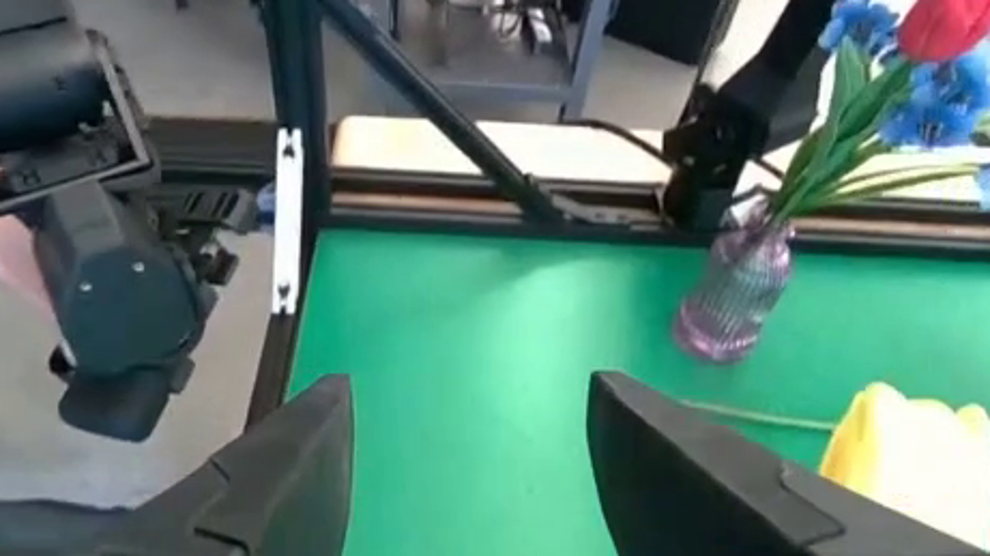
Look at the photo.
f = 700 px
Depth aside, aligning with the red tulip needs a move of 23.8 centimeters to the right and 6.0 centimeters up.
